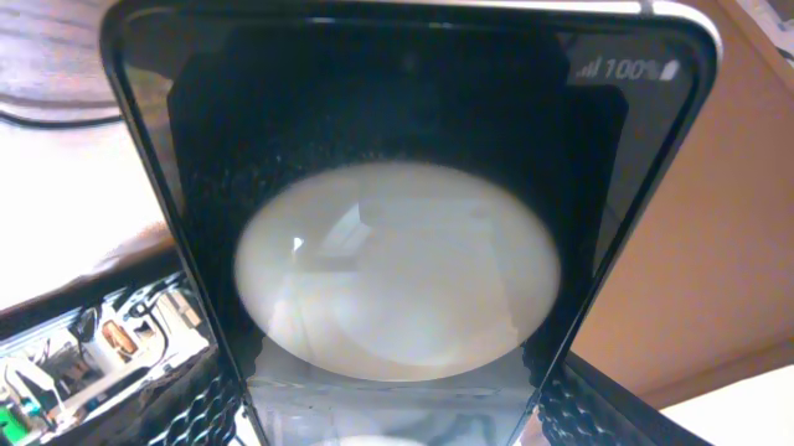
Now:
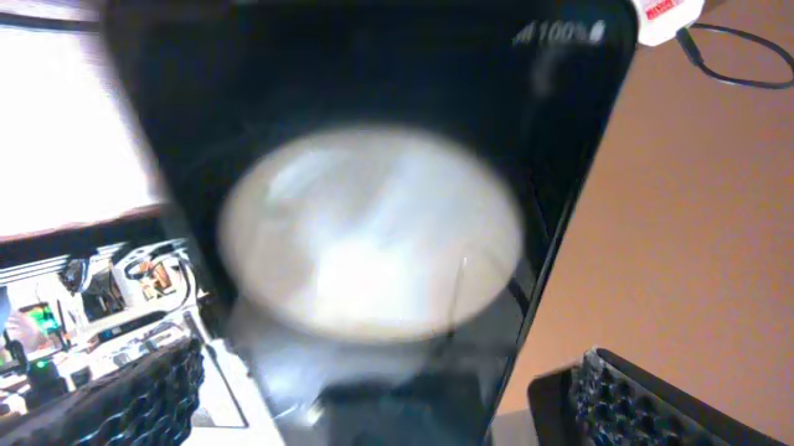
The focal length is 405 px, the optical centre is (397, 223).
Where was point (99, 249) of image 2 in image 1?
[106, 297]
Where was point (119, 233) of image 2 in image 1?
[120, 280]
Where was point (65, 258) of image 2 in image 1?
[78, 310]
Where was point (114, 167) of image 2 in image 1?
[120, 220]
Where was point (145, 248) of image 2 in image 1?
[143, 289]
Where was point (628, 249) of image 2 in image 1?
hidden
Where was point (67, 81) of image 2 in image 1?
[100, 157]
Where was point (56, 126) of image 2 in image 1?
[86, 193]
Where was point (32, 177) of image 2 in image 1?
[62, 239]
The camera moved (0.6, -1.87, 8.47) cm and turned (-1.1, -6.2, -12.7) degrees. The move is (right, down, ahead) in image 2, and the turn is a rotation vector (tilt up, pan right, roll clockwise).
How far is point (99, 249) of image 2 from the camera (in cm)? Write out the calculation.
Match in image 1: (106, 297)
Lens distortion: small
Without the rotation = (106, 297) rotated by (1.1, 6.2, 12.7) degrees = (161, 228)
Disparity in x = 161 − 99 = 62 px
Pixels from centre = 161 − 397 = -236 px
Depth = (focal length × move right − pixels from centre × move ahead) / disparity = (405 × 0.6 − (-236) × 8.47) / 62 = (243 − (-1998.92)) / 62 = 2241.92 / 62 = 36.2 cm
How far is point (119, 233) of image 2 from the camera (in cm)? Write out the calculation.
Match in image 1: (120, 280)
Lens distortion: small
Without the rotation = (120, 280) rotated by (1.1, 6.2, 12.7) degrees = (176, 215)
Disparity in x = 176 − 119 = 57 px
Pixels from centre = 176 − 397 = -221 px
Depth = (focal length × move right − pixels from centre × move ahead) / disparity = (405 × 0.6 − (-221) × 8.47) / 57 = (243 − (-1871.87)) / 57 = 2114.87 / 57 = 37.1 cm
